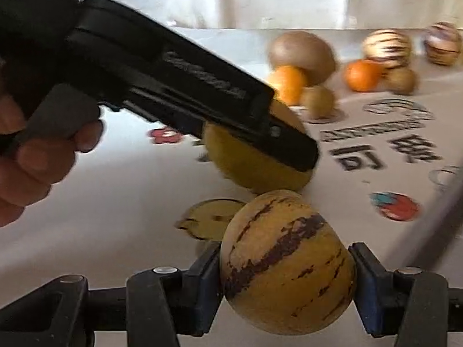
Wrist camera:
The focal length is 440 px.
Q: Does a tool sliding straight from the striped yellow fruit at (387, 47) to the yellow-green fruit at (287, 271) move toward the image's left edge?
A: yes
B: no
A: A: yes
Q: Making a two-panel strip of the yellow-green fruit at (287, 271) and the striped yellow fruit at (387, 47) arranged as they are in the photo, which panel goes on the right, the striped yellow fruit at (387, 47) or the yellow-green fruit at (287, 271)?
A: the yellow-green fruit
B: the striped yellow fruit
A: B: the striped yellow fruit
